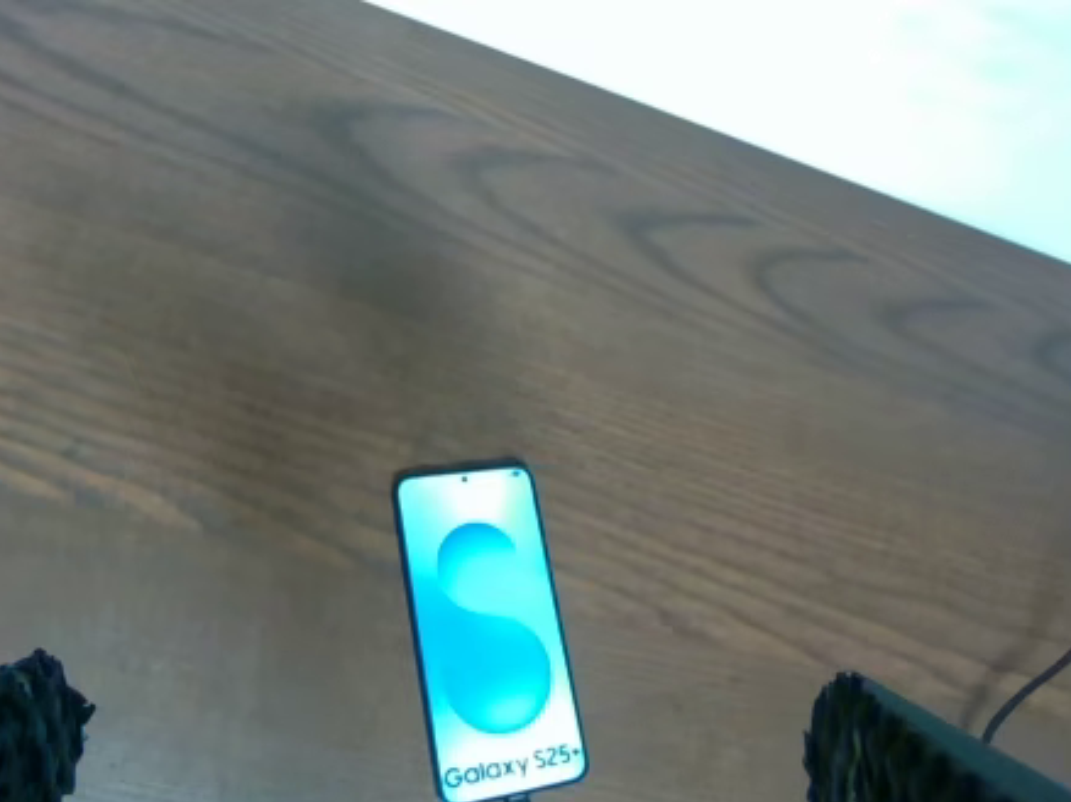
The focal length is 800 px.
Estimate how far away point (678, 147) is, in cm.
53.3
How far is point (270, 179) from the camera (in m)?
0.44
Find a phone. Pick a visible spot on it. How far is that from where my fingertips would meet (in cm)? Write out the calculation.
Where the fingertips would meet: pixel (436, 721), depth ≈ 9.5 cm
Phone: pixel (504, 732), depth ≈ 37.5 cm
Forward = object depth - fingertip depth = 37.5 - 9.5 = 28.0 cm
Right of the fingertips ≈ 3.0 cm
Down from the fingertips ≈ 10.4 cm
Distance = sqrt(forward^2 + right^2 + down^2) = sqrt(28.0^2 + 3.0^2 + 10.4^2) = 30.0 cm
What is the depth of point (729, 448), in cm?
46.9
